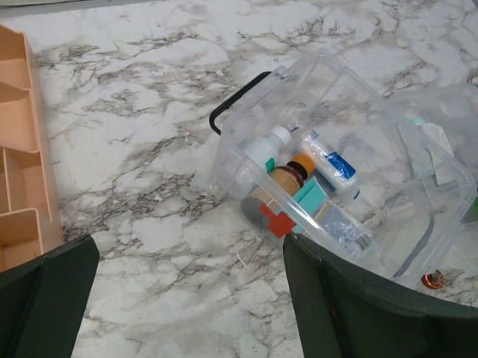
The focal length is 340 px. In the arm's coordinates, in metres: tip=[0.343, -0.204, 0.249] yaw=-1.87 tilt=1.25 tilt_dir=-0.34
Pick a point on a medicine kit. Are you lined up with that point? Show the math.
Medicine kit: at (379, 195)
Going straight down, the gripper lands at: (170, 294)
Gap right in the image ≈ 0.270 m
Gap up in the image ≈ 0.128 m
Image right, in the arm's axes = (cos(yaw), sin(yaw)) = (cos(-1.87), sin(-1.87)) = (-0.295, -0.956)
Image up, in the arm's axes = (-sin(yaw), cos(yaw)) = (0.956, -0.295)
Move = gap right · image right + gap up · image up = 0.270 · (-0.295, -0.956) + 0.128 · (0.956, -0.295) = (0.043, -0.296) m
Target = tip + move = (0.343, -0.204) + (0.043, -0.296) = (0.386, -0.500) m
Length of the move = √(0.043² + (-0.296)²) = 0.299 m
Lined up (within 0.02 m)? 0.299 ≥ 0.02, so no
